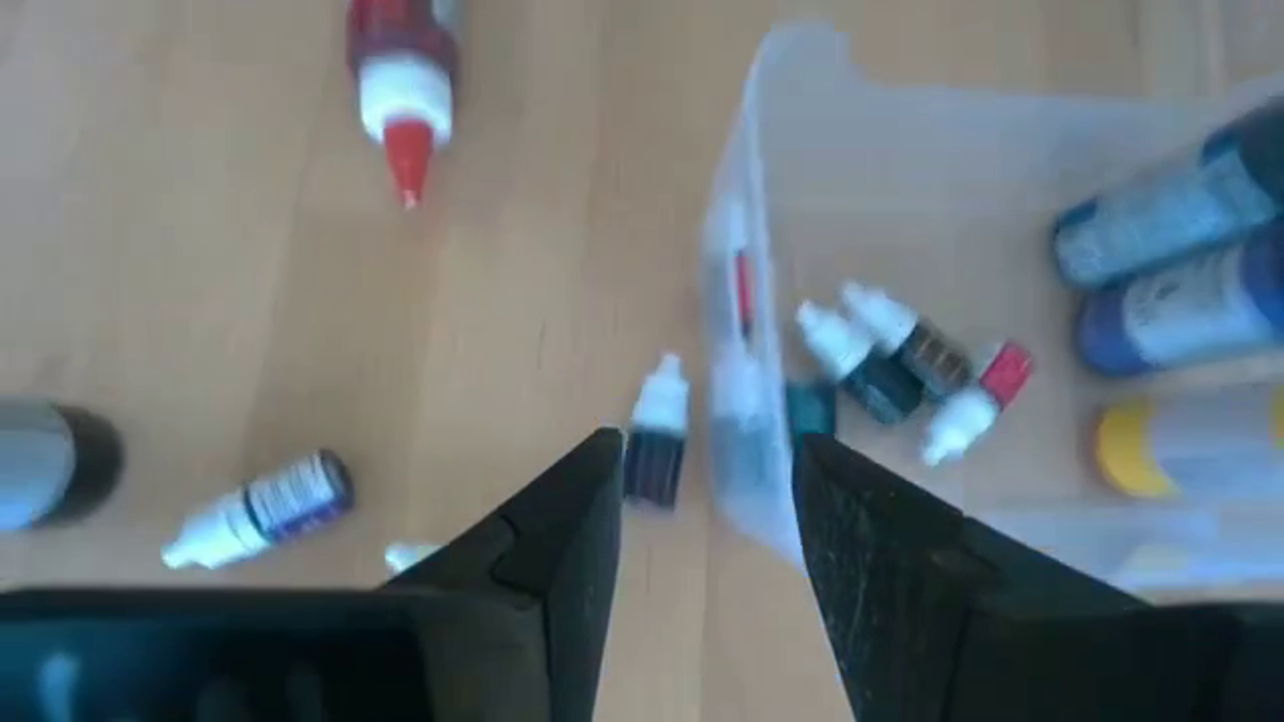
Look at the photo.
Along the viewing direction, how far away is the small dark bottle at 657,424 (m)?
=> 0.198 m or so.
From this photo, how wide is the small dark bottle at 657,424 (m)?
=> Probably around 0.017 m.
The small dark bottle at 657,424 length (m)?
=> 0.048 m end to end.
Range to the small red-labelled bottle at 404,31 (m)?
=> Maybe 0.193 m.
Work out how far the small red-labelled bottle at 404,31 is from the purple-labelled small bottle at 1196,311. Use m.
=> My estimate is 0.259 m.
